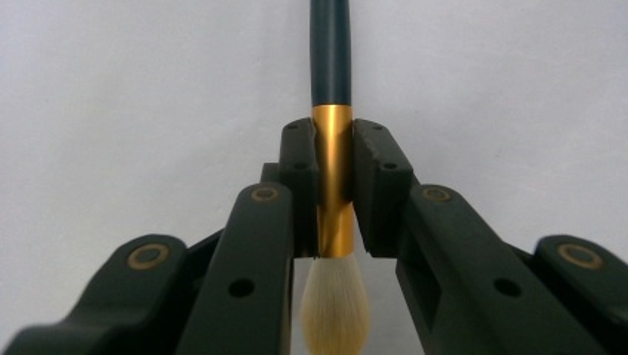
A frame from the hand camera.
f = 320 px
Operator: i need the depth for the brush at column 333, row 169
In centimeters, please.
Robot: 10.5 centimeters
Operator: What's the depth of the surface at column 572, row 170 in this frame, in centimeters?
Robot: 12.7 centimeters
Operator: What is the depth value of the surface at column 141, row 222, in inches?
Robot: 5.0 inches
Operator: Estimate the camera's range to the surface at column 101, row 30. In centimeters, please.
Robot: 12.1 centimeters
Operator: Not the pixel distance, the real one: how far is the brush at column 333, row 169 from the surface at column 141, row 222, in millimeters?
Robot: 81 millimeters
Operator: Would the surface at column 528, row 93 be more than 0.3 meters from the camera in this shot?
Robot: no
